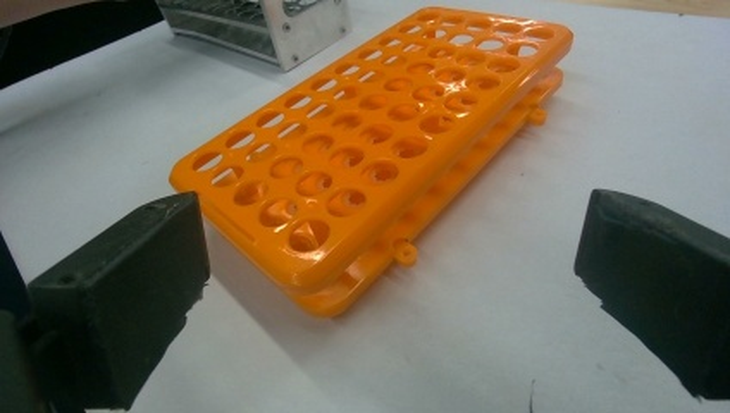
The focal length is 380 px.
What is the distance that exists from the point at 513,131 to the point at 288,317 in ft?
0.56

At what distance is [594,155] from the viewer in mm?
231

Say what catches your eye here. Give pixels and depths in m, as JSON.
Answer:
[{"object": "orange rack", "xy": [371, 155], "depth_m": 0.186}]

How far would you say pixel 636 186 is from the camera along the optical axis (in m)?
0.21

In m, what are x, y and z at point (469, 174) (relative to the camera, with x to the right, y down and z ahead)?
(0.059, -0.018, 0.210)

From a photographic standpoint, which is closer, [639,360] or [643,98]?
[639,360]

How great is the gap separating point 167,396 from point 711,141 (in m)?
0.33

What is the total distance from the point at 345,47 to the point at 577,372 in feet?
1.16

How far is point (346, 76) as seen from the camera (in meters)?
0.25

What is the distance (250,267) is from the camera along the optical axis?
0.21 meters

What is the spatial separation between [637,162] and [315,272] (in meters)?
0.20

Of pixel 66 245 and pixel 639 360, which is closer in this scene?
pixel 639 360

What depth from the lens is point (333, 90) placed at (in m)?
0.24

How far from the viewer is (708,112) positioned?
0.24 metres

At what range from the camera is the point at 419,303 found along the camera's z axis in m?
0.18

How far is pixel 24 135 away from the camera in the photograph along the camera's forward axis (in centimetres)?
37.5

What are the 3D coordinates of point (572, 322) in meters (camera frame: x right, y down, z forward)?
(0.093, 0.052, 0.166)

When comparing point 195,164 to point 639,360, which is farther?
point 195,164
